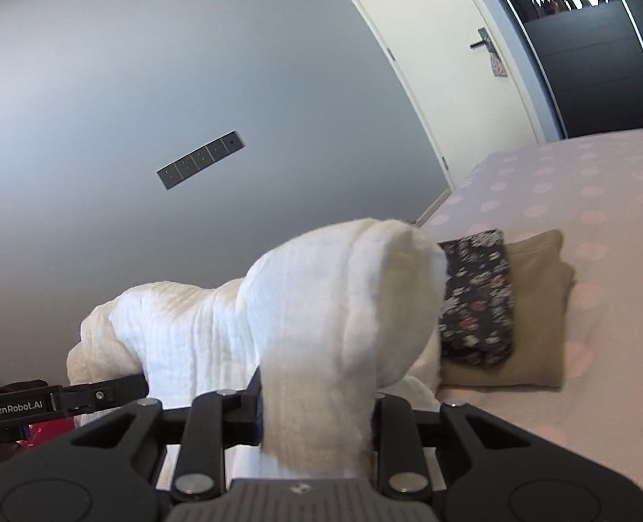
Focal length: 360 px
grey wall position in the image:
(x=115, y=125)
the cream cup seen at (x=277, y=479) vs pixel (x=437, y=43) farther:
can't see any cream cup
